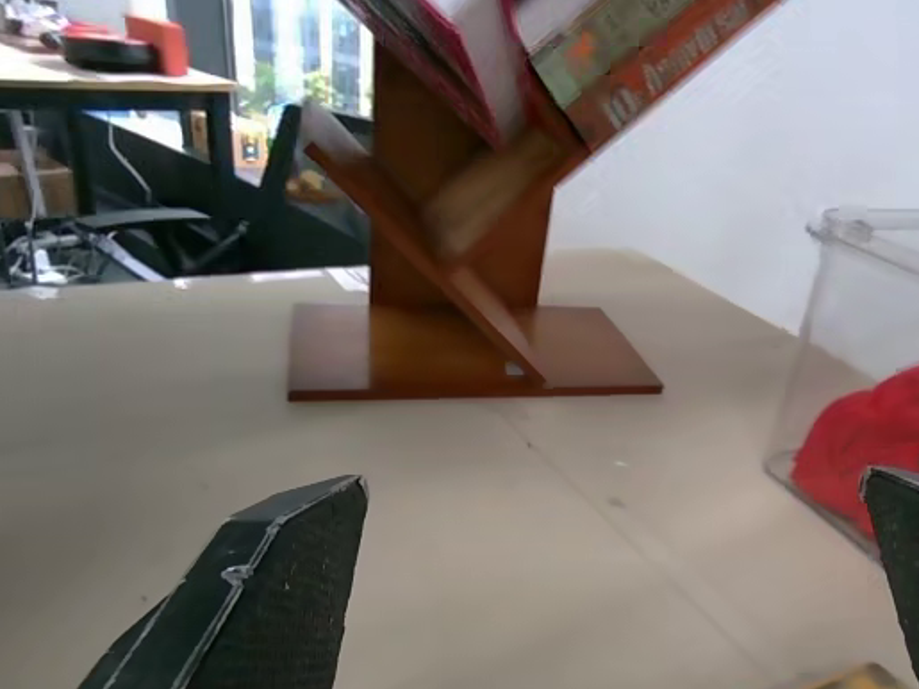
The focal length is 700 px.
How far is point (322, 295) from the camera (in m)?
0.659
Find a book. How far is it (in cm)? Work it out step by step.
Location: (621, 95)
Opposite edges: (659, 34), (691, 74)
Apparent size = sqrt((691 - 659)^2 + (74 - 34)^2) = 51 px
Physical size ≈ 3.1 cm
Distance from the camera = focal length * physical size / apparent size = 700 * 3.1 / 51 = 42.5 cm
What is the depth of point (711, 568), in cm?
38.9
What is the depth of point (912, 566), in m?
0.088
